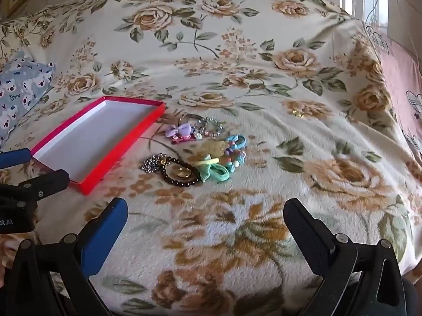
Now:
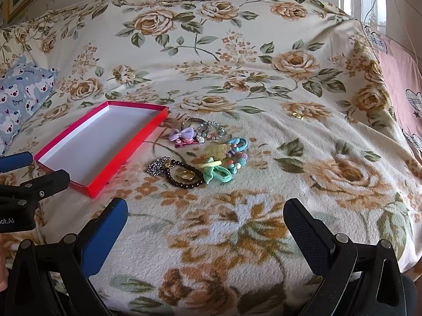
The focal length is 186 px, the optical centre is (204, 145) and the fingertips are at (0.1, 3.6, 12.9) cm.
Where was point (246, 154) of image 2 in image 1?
[245, 152]
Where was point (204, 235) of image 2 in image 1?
[200, 236]
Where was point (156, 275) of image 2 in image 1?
[149, 276]
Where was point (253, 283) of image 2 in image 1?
[250, 287]
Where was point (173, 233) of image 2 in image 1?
[168, 233]
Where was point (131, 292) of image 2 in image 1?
[124, 293]
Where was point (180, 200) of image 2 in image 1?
[175, 199]
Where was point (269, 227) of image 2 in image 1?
[268, 228]
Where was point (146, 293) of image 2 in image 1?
[139, 295]
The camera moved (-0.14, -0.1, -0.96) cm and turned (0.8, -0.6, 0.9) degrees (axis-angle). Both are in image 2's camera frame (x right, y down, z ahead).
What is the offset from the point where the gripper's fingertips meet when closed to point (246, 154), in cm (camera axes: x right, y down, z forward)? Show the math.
Match in image 1: (245, 152)
Lens distortion: small
Corrected for the turn = (245, 152) rotated by (-0.8, 0.6, -0.9) degrees = (247, 154)
Shift in x = 247 - 246 = 1 px, too small to triangulate
Estimated depth ~ 29.7 cm
Right of the camera ~ 6.9 cm
Down from the camera ~ 1.6 cm
From the fingertips = (right, down, depth) - fingertips = (6.9, 1.6, 29.7) - (0.1, 3.6, 12.9) = (6.8, -2.0, 16.8) cm
Would the fingertips close on that exact spot? no
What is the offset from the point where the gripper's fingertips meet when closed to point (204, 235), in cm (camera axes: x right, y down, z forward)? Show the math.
Match in image 1: (200, 236)
Lens distortion: small
Corrected for the turn = (200, 236) rotated by (-0.8, 0.6, -0.9) degrees = (203, 239)
Shift in y = 239 - 235 = 4 px, too small to triangulate
Estimated depth ~ 18.7 cm
Right of the camera ~ 0.0 cm
Down from the camera ~ 9.9 cm
From the fingertips = (right, down, depth) - fingertips = (0.0, 9.9, 18.7) - (0.1, 3.6, 12.9) = (-0.1, 6.3, 5.8) cm
Would the fingertips close on that exact spot? no
